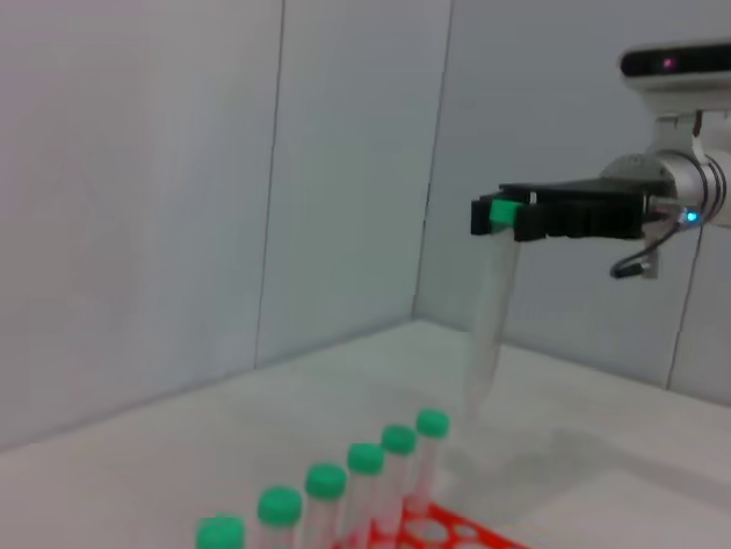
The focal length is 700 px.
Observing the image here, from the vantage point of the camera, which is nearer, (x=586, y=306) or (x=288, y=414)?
(x=288, y=414)

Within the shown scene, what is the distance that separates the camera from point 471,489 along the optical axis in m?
0.613

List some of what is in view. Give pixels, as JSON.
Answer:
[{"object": "tube", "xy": [489, 322]}]

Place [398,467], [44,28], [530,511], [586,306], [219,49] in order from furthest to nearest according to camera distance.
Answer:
[586,306] → [219,49] → [530,511] → [44,28] → [398,467]

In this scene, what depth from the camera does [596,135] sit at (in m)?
0.944

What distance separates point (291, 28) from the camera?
73.9cm

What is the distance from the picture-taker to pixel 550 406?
2.706 ft

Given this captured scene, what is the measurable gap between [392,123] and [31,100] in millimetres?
512

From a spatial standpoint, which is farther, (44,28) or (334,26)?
(334,26)

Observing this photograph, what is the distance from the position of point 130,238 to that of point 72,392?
0.469 feet

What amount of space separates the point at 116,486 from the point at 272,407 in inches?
7.94

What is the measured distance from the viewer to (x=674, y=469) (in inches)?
27.79

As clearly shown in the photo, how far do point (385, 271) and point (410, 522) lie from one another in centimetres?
58.6

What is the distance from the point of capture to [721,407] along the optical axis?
90.1 cm

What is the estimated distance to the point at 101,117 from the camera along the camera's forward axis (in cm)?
57.5

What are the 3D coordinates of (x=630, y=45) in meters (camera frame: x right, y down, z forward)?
(0.335, -0.289, 0.909)

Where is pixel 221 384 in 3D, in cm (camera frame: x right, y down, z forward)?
(-15.5, 11.9, 75.8)

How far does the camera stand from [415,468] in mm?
455
